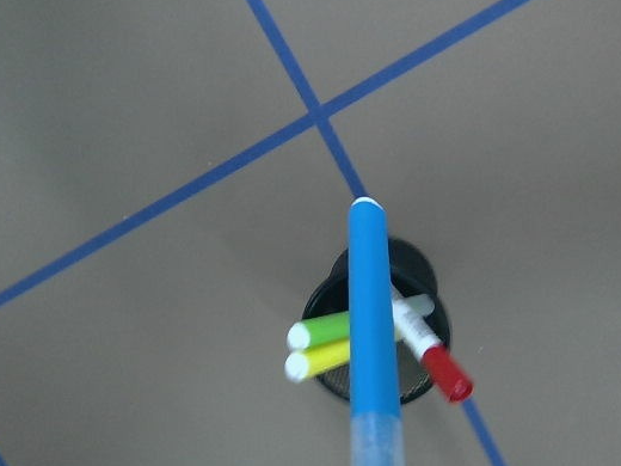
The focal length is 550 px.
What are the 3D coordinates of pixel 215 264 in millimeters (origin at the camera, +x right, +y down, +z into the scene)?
(-74, 25, 436)

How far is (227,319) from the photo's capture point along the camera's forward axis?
1.455 ft

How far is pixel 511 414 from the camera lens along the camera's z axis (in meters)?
0.419

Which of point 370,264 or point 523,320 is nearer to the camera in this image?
point 370,264

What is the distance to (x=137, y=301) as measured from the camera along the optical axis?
453 millimetres

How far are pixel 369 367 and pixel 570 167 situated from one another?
11.05 inches

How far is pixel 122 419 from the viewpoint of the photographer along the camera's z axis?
47.7cm

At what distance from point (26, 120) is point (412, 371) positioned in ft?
1.140

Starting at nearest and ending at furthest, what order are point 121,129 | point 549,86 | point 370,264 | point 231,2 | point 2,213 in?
point 370,264, point 549,86, point 231,2, point 121,129, point 2,213

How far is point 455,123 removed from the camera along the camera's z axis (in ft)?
1.265

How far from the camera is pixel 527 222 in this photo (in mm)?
390

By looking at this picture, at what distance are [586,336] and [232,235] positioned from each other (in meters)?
0.276

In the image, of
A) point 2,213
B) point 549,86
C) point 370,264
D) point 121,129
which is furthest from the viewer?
point 2,213

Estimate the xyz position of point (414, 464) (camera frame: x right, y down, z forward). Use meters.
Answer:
(0.084, 0.186, 0.441)

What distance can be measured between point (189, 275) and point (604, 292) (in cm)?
31.3

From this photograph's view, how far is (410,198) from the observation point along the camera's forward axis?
0.401m

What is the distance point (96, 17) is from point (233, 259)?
207 millimetres

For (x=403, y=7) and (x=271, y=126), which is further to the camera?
(x=271, y=126)

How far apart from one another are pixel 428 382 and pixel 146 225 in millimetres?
247

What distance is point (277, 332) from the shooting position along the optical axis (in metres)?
0.439

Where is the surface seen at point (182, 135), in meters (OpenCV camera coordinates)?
(-0.097, -0.074, 0.420)

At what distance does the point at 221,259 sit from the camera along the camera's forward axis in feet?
1.425

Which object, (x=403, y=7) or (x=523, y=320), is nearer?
(x=403, y=7)
